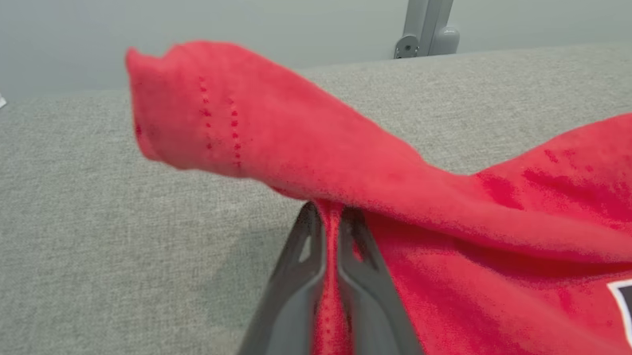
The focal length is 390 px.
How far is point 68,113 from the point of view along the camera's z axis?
0.797 feet

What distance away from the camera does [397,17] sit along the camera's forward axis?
0.564m

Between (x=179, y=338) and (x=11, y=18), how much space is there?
51.9 cm

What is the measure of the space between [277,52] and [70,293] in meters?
0.473

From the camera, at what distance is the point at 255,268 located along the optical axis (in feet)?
0.505

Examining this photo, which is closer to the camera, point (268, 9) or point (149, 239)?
point (149, 239)

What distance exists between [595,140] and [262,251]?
0.496ft

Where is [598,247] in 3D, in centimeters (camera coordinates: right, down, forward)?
(10.7, 2.7, 14.4)

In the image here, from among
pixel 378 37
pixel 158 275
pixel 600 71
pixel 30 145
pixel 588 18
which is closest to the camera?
pixel 158 275

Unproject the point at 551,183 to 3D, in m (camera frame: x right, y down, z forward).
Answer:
(0.101, 0.003, 0.166)

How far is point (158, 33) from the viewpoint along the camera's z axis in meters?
0.510

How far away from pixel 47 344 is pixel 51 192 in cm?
8.1

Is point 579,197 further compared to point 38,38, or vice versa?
point 38,38

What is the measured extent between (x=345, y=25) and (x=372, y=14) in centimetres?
4.0

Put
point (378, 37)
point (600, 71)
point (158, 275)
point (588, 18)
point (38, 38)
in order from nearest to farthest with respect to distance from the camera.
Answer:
point (158, 275)
point (600, 71)
point (38, 38)
point (378, 37)
point (588, 18)

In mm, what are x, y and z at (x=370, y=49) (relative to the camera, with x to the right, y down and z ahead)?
(81, -191, 590)

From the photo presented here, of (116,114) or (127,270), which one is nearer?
(127,270)

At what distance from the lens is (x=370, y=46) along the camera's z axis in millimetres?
587

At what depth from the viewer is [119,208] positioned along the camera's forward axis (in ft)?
0.578

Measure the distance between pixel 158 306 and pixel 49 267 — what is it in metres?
0.052

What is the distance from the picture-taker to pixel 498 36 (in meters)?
0.625

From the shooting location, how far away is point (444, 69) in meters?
0.286

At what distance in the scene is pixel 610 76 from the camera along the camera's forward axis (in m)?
0.275
